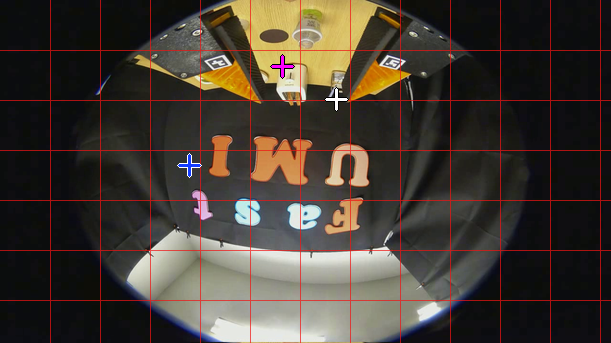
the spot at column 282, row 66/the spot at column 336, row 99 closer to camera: The spot at column 282, row 66
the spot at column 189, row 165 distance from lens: 0.93 metres
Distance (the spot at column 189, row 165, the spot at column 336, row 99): 1.12 metres
